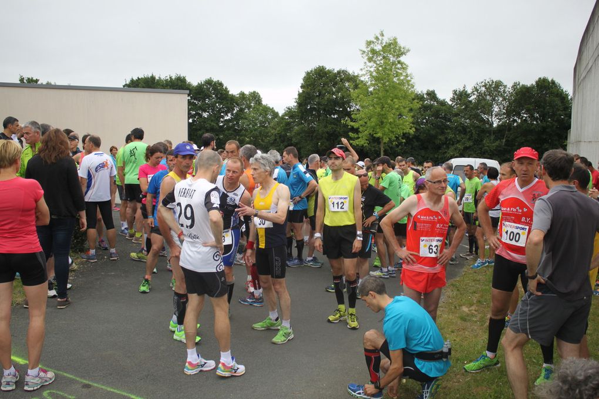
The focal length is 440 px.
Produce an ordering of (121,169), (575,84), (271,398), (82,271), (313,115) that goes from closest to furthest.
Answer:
(271,398) → (82,271) → (121,169) → (575,84) → (313,115)

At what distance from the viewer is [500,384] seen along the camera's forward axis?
13.2 feet

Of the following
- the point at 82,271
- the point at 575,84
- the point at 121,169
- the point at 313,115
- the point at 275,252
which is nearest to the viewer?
the point at 275,252

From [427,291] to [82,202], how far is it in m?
4.44

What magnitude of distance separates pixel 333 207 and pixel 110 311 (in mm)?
3255

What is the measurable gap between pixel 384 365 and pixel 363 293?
726mm

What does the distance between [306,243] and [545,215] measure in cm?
772

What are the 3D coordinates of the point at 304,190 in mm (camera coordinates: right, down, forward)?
(100, -182, 8859)

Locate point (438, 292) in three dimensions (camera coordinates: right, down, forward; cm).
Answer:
(140, 94, 447)

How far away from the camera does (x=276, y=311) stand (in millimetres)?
5527

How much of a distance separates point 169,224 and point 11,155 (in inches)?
58.7

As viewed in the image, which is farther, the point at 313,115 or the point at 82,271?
the point at 313,115

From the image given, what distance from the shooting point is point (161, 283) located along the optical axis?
23.2ft

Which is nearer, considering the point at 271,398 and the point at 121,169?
the point at 271,398

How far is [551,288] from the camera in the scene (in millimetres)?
3246

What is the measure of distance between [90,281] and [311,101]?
155ft

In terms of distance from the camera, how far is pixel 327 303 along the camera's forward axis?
21.6 ft

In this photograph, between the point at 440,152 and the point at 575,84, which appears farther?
the point at 440,152

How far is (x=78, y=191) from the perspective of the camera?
576cm

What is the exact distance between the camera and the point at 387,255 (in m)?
9.41

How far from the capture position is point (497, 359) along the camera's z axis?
443 cm

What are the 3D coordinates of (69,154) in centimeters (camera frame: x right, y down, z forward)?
(-302, -60, 581)

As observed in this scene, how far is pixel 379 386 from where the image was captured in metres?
3.68
